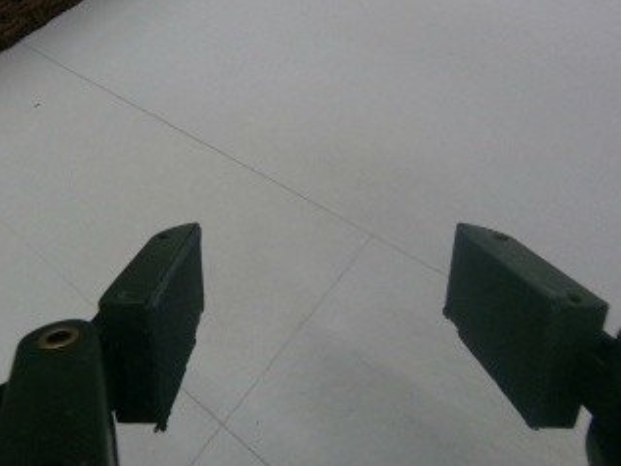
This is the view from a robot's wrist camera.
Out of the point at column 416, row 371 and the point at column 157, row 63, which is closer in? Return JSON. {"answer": "point at column 416, row 371"}
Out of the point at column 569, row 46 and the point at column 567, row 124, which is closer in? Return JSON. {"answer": "point at column 567, row 124"}
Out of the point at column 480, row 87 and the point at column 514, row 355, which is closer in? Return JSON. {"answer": "point at column 514, row 355"}
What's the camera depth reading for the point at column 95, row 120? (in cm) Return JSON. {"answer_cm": 23.2}
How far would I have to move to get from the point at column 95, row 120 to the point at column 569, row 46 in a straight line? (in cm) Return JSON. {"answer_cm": 26.3}
